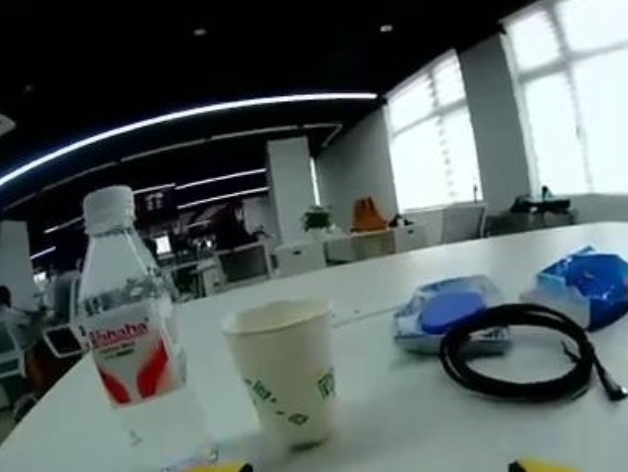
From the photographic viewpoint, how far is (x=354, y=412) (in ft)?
0.73

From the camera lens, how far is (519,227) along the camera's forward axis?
7.213ft

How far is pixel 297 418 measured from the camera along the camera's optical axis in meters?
0.19

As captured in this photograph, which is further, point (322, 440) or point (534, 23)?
point (534, 23)

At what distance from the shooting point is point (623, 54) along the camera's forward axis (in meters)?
1.35

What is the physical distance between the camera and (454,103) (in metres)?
3.25

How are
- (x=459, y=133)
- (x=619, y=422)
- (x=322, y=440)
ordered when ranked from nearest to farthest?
(x=619, y=422) → (x=322, y=440) → (x=459, y=133)

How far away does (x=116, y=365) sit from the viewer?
0.511ft

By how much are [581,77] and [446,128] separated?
1.74 m

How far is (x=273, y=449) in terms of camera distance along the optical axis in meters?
0.19

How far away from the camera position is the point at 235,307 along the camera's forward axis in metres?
0.73

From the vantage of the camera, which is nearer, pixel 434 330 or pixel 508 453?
pixel 508 453

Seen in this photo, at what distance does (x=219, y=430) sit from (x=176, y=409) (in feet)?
0.25

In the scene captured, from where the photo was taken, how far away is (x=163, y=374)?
6.65 inches

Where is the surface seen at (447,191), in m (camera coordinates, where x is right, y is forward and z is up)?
(1.433, 3.563, 0.519)

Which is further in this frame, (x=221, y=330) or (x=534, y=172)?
(x=534, y=172)

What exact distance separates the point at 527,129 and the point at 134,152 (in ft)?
15.25

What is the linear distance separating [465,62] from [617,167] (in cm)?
184.6

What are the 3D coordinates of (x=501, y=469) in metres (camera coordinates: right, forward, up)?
(0.090, 0.124, -0.116)

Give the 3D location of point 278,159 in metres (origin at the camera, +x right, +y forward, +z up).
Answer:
(-0.568, 5.105, 1.157)

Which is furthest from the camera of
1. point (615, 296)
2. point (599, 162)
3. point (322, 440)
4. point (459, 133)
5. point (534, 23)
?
point (459, 133)

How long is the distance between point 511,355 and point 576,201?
2447 mm

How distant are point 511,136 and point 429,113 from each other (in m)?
1.34
